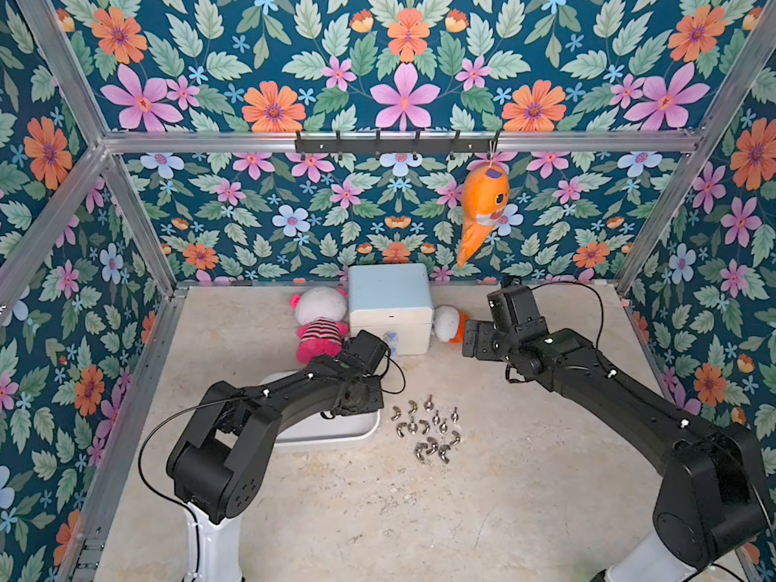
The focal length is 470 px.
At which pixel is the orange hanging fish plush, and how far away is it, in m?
(487, 183), 0.935 m
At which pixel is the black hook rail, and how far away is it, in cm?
(456, 146), 93.4 cm
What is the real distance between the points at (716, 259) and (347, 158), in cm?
77.0
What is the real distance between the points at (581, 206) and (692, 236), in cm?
23.2
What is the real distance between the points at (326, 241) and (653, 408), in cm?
83.3
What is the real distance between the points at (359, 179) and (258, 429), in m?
0.688
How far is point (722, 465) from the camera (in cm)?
49.8
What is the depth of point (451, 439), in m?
0.957
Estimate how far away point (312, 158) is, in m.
0.998
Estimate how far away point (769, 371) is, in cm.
82.5
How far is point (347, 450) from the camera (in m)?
0.938
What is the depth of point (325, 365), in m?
0.707
